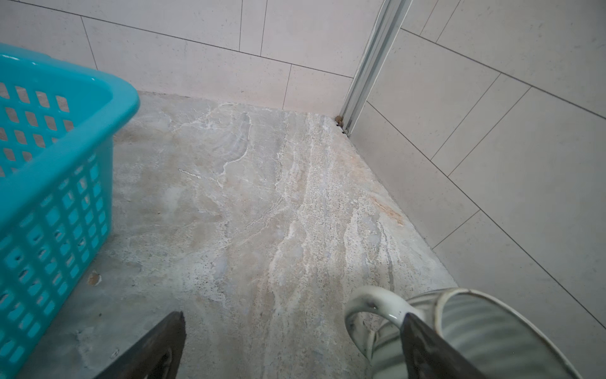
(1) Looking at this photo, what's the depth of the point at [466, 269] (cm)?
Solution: 28.4 cm
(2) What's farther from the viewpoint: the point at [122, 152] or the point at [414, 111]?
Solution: the point at [414, 111]
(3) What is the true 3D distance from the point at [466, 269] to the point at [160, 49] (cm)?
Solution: 53.8 cm
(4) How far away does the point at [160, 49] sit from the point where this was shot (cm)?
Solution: 33.1 cm
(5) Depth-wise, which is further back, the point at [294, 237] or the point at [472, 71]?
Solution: the point at [472, 71]
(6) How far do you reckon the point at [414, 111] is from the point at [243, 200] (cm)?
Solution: 30.9 cm
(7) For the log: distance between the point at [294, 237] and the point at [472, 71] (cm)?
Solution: 30.2 cm
